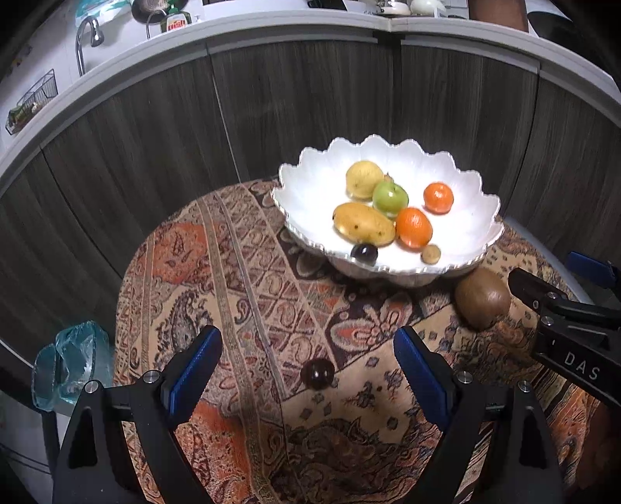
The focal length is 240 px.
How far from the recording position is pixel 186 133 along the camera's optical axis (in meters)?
0.377

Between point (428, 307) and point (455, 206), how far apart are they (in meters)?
0.170

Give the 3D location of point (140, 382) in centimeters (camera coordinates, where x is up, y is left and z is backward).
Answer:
(-4.2, 6.0, -6.2)

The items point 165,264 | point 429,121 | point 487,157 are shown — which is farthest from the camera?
point 429,121

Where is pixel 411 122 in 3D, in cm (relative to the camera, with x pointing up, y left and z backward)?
(36.4, -26.8, -49.7)

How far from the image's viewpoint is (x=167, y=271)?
280mm

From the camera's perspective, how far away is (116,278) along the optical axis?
1.595 ft

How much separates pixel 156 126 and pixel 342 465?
0.560 metres

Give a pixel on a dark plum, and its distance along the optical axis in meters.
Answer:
[316,373], 0.168 meters

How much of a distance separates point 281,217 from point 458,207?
0.256 metres

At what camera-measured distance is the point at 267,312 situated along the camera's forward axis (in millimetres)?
232

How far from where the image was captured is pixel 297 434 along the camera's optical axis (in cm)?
15.1

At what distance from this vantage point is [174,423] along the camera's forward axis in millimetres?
56

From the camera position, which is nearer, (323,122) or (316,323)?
(316,323)

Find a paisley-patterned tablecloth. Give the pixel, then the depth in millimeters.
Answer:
(240,271), 271 millimeters

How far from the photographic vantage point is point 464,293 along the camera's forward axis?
7.38 inches

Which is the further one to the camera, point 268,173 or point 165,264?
point 268,173

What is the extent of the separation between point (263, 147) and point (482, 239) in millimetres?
455

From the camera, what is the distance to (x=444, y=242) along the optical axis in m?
0.263
